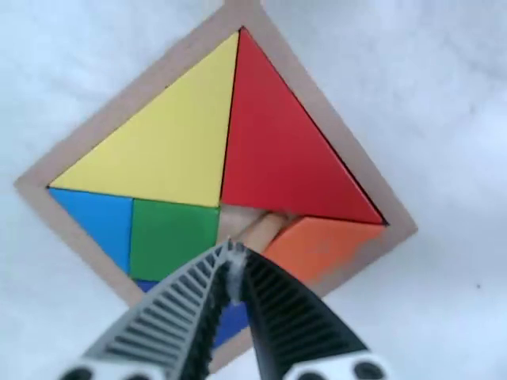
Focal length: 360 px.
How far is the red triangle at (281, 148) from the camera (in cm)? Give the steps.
Actual size ~ 4.7 cm
Edges: (222, 192), (315, 125)
Apparent size = sqrt((315 - 222)**2 + (192 - 125)**2) = 115 px
Depth = focal length * actual size / apparent size = 360 * 4.7 / 115 = 14.7 cm
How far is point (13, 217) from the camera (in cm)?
15.9
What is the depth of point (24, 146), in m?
0.153
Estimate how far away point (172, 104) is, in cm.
14.2
